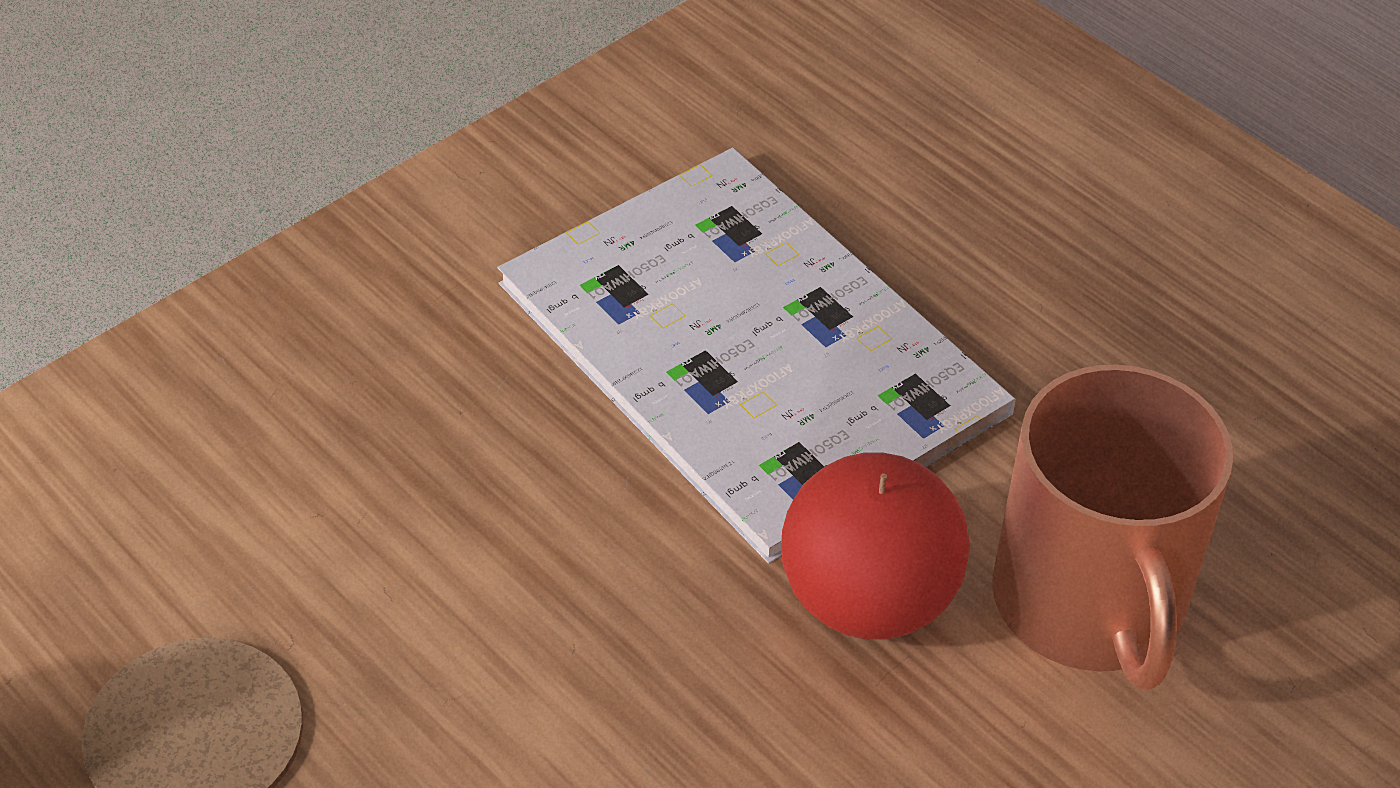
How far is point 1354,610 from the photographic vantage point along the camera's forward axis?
93.7 cm

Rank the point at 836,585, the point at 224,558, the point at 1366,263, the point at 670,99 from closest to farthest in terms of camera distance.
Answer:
the point at 836,585 → the point at 224,558 → the point at 1366,263 → the point at 670,99

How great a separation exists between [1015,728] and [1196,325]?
25.4 centimetres

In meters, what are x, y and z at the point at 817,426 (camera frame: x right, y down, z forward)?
(0.053, 0.015, 0.985)

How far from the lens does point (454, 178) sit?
110.7 centimetres

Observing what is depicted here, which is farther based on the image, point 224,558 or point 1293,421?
point 1293,421

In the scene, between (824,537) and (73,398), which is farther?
(73,398)

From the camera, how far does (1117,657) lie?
0.907 metres

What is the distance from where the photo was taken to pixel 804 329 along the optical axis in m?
1.025

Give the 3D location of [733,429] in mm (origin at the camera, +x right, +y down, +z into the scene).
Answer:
(15, 16, 983)

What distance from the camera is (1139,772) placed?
0.882m

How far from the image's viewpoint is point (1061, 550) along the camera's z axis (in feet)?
2.840

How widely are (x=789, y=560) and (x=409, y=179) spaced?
33.1 centimetres

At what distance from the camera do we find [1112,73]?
1.169m

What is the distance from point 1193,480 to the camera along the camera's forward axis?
907mm

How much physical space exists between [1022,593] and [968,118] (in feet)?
1.083

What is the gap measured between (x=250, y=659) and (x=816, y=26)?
1.613 feet
